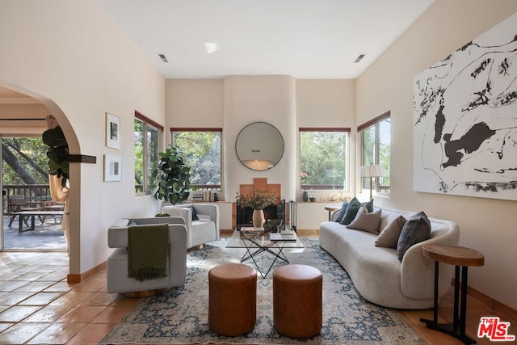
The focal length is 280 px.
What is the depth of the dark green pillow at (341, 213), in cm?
482.0
